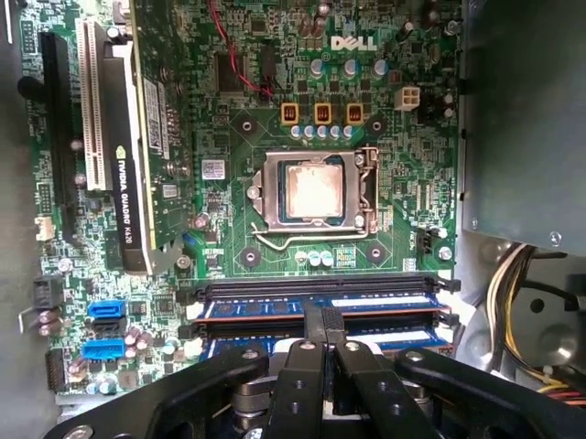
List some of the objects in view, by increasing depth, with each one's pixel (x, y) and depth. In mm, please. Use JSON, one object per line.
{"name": "blue RAM stick", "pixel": [394, 340], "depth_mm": 188}
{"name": "blue RAM stick", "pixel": [349, 305], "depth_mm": 201}
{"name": "blue RAM stick", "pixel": [113, 308], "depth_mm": 204}
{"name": "green motherboard", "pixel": [276, 138], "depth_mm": 206}
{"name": "blue RAM stick", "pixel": [108, 349], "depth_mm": 210}

